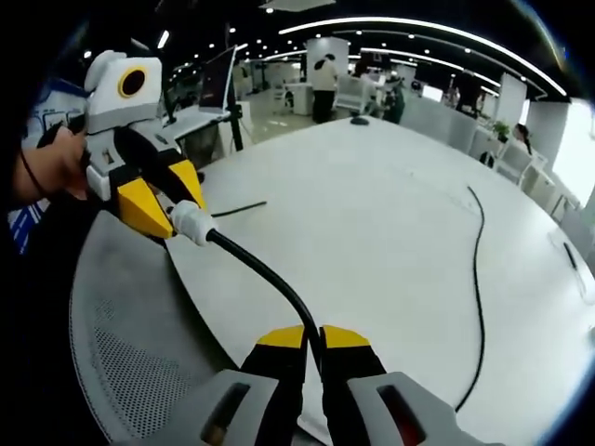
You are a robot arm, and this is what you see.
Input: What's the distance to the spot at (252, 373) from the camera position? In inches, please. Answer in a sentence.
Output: The distance between the lens and the spot at (252, 373) is 2.2 in.
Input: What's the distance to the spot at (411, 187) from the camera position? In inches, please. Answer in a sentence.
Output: The distance between the lens and the spot at (411, 187) is 18.0 in.
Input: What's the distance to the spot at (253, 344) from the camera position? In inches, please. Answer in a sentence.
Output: The distance between the lens and the spot at (253, 344) is 8.3 in.
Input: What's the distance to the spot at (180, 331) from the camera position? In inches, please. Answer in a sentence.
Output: The distance between the lens and the spot at (180, 331) is 8.3 in.
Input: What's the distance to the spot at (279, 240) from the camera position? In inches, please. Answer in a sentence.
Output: The distance between the lens and the spot at (279, 240) is 13.2 in.
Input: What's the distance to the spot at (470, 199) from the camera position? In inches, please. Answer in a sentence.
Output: The distance between the lens and the spot at (470, 199) is 17.0 in.
